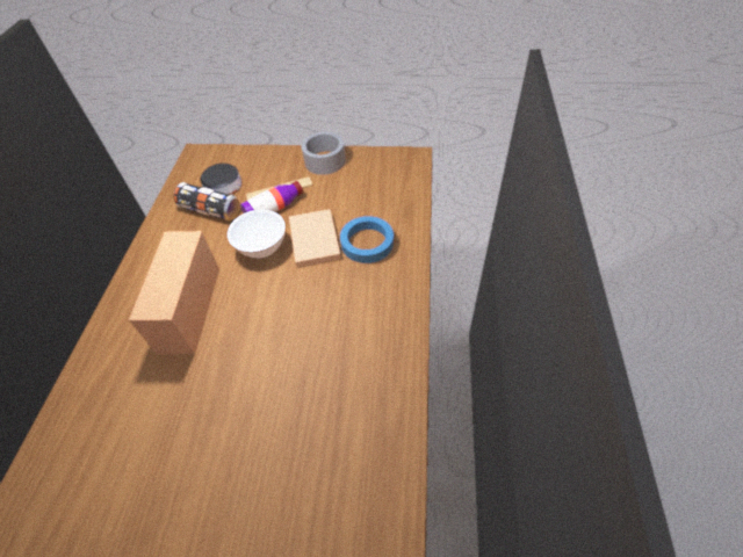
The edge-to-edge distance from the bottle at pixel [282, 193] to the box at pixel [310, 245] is 3 centimeters.
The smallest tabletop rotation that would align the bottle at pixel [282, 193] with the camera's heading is 57 deg.
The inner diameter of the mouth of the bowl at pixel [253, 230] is 10 centimeters.
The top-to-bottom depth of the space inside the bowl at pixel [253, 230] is 5 centimeters.
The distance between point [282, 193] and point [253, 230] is 10 centimeters.
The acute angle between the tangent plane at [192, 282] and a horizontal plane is 90 deg.
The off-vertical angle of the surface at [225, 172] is 90 deg.
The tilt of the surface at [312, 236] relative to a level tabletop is 0 deg.
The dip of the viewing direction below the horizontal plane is 52 deg.
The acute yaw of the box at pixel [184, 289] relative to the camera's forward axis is 5 deg.
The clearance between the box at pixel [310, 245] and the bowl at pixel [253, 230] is 2 centimeters.
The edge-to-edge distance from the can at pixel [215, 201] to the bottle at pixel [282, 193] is 1 centimeter.
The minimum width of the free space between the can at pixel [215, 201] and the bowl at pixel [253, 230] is 5 centimeters.
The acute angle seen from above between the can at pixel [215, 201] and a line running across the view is 22 deg.
